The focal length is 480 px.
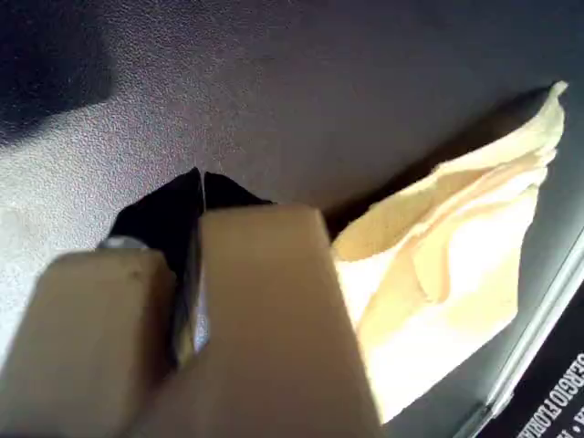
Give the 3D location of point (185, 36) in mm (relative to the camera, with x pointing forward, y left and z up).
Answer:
(146, 26, 58)

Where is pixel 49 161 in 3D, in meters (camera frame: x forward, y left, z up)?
(0.146, 0.067, 0.020)

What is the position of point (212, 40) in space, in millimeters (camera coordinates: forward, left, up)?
(151, 19, 58)

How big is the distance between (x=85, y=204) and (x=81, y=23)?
0.193ft

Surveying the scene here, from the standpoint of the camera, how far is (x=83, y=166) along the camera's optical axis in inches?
6.02

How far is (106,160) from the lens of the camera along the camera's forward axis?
15.6cm

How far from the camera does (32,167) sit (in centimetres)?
14.5

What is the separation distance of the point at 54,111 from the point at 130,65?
1.01 inches

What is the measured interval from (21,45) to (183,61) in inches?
1.81

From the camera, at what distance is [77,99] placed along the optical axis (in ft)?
0.459

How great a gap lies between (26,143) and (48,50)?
28 millimetres

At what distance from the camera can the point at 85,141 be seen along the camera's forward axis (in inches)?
5.85

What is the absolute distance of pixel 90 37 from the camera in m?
0.132

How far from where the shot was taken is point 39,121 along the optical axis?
0.138 metres

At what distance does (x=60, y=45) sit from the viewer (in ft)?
0.424

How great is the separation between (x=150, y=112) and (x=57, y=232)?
52 millimetres

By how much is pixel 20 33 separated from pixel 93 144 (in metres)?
0.038

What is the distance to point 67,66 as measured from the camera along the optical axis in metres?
0.133
